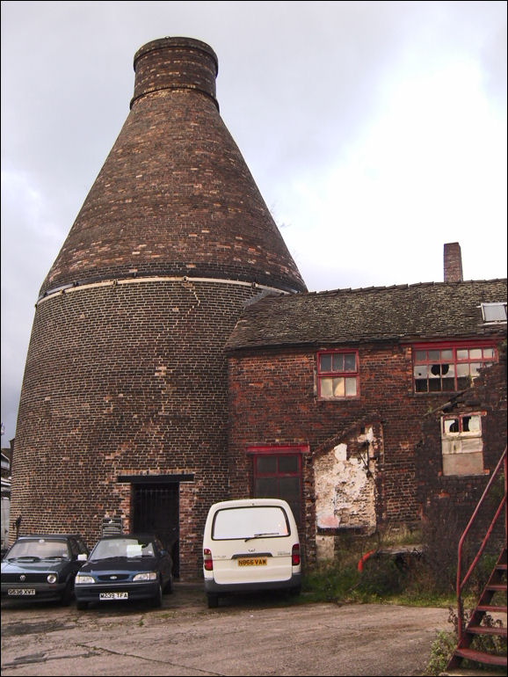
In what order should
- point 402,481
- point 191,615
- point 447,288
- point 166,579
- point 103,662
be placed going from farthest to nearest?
1. point 447,288
2. point 402,481
3. point 166,579
4. point 191,615
5. point 103,662

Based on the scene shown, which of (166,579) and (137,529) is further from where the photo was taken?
(137,529)

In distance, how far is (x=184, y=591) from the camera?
53.5 ft

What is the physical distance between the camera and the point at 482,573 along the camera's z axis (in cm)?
1232

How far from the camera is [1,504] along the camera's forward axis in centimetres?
3959

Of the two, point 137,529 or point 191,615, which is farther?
point 137,529

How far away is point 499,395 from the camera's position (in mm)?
14375

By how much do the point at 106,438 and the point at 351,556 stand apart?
25.3 ft

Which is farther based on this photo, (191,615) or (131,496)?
(131,496)

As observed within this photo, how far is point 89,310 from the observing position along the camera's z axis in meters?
21.4

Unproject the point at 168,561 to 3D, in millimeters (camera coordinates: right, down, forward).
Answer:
(-1706, 4435, 15125)

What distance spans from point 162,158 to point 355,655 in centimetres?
1797

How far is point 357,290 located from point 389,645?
45.4 feet

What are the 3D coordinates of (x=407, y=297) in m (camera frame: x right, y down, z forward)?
(4.25, -1.13, 21.08)

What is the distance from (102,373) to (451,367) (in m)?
9.17

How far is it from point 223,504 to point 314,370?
21.2 feet

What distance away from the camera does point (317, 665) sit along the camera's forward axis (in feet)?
27.2

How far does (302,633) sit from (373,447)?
27.5ft

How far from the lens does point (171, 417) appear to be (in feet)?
65.9

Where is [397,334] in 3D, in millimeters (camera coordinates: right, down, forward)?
(3558, -98, 18812)

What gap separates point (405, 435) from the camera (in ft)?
59.9

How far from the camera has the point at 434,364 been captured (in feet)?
61.5

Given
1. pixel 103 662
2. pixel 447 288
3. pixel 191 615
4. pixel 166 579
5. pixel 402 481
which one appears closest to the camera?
pixel 103 662
